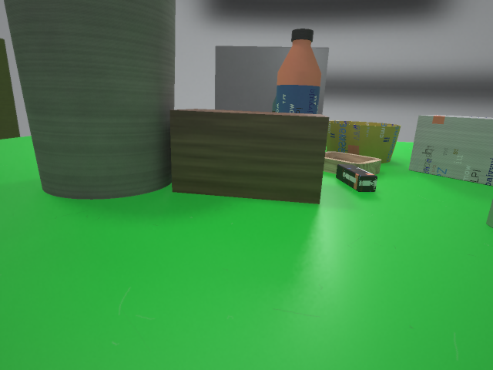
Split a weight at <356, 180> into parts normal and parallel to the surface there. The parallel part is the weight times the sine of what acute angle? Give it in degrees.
89
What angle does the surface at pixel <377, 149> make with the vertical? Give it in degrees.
8
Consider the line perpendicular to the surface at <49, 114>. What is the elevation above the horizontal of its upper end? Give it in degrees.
2
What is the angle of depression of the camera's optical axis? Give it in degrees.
15
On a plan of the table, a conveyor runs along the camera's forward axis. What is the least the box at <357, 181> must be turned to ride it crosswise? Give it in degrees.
84
